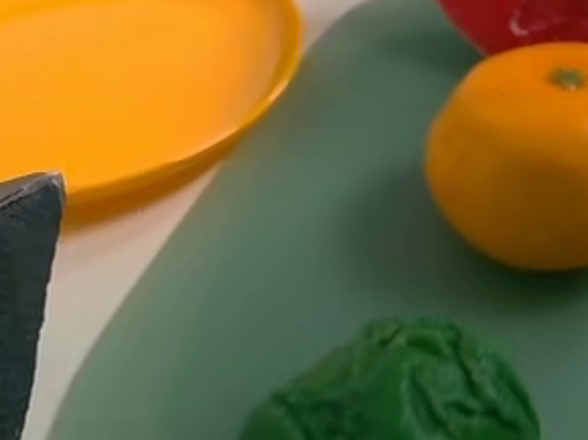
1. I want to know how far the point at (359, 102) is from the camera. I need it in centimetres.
The depth is 31.2 centimetres.
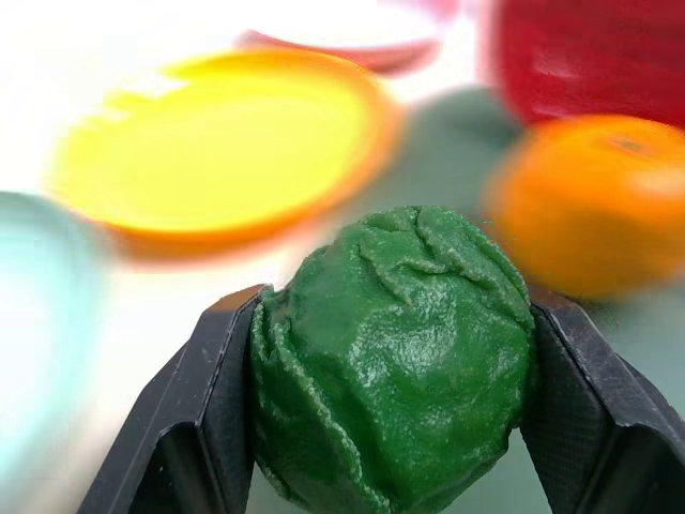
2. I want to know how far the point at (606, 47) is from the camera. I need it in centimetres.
The depth is 20.4 centimetres.
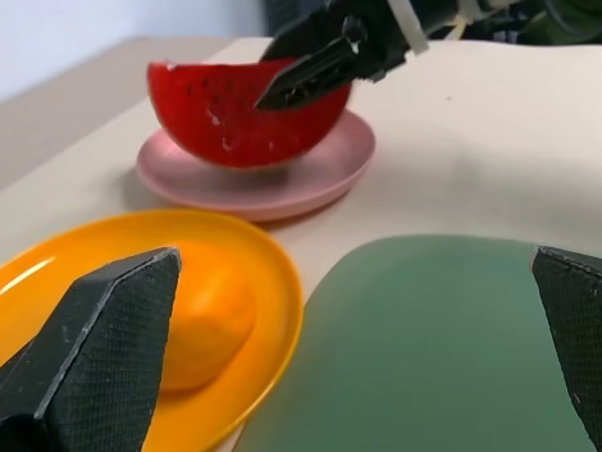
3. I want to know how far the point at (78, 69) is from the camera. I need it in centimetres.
The depth is 74.1 centimetres.
